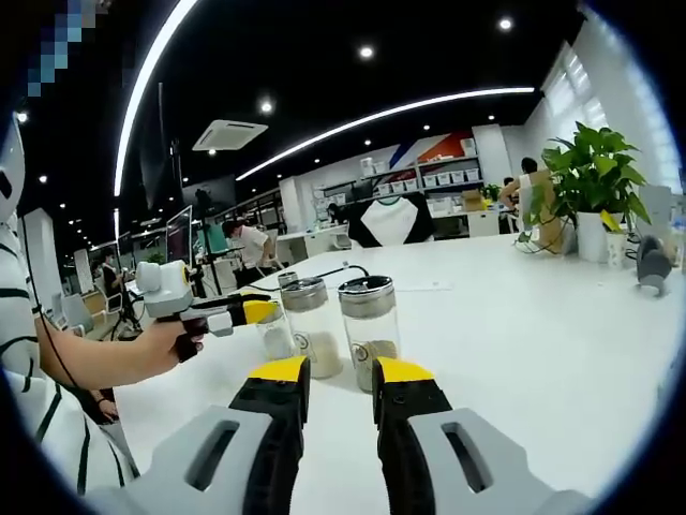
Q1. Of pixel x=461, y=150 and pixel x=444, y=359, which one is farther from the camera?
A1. Pixel x=461, y=150 is farther.

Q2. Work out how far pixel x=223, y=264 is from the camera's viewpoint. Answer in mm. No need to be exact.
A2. It's roughly 2139 millimetres from the lens.

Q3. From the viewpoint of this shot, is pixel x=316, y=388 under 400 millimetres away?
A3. yes

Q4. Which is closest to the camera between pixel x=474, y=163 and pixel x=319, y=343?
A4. Pixel x=319, y=343 sits closer.

